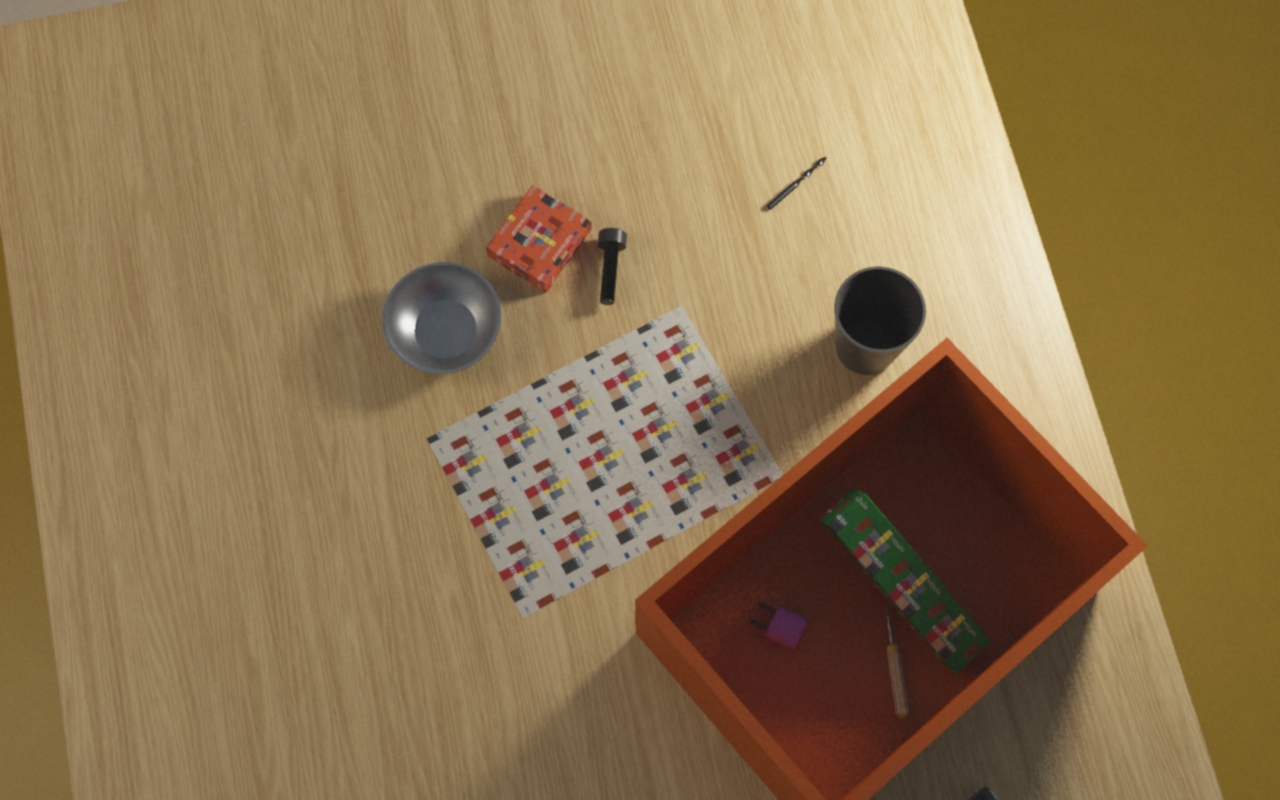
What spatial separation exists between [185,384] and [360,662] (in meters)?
0.34

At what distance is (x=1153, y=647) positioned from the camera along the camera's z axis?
65.13 inches

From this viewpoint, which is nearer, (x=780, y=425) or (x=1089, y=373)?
(x=780, y=425)

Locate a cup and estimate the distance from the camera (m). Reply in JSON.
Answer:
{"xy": [876, 318], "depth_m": 1.748}

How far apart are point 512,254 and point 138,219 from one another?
0.40 metres

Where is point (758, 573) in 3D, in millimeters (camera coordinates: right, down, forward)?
(117, 171, 1674)

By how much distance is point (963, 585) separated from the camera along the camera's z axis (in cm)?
167.0

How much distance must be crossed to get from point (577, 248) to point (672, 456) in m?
0.25

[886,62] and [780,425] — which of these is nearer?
[780,425]

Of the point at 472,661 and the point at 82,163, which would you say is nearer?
the point at 472,661

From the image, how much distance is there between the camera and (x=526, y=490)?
5.585 ft

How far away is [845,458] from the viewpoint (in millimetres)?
1638

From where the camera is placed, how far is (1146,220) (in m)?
2.80

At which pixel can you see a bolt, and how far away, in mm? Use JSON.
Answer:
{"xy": [611, 249], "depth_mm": 1758}

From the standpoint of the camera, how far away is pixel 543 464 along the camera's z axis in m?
1.71

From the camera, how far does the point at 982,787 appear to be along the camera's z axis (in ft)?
5.29

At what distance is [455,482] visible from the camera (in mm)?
1705

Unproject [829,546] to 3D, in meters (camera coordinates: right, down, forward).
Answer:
(0.188, 0.145, 1.682)

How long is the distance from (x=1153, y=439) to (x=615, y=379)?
1267mm
